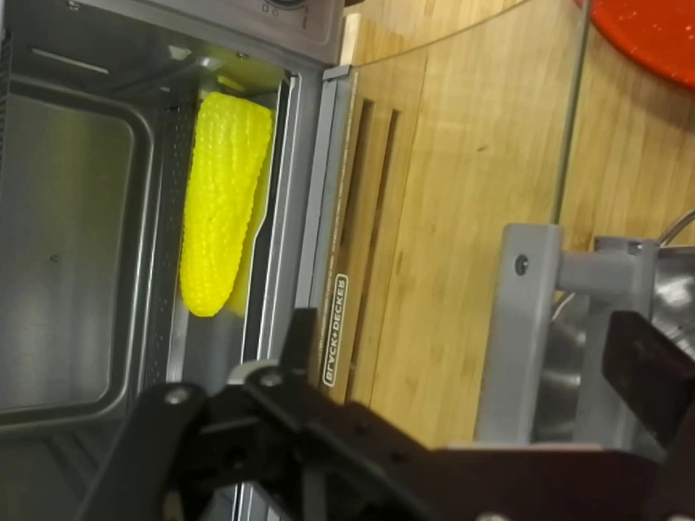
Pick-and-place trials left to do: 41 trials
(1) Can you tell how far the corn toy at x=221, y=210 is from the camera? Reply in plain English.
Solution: From the viewpoint of this photo, the corn toy at x=221, y=210 is 365 mm away.
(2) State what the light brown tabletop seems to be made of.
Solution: Wood, possibly bamboo
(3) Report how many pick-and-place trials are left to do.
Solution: 41 trials
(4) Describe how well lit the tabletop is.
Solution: Fairly brightly and evenly lit
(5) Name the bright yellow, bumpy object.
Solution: A toy ear of corn
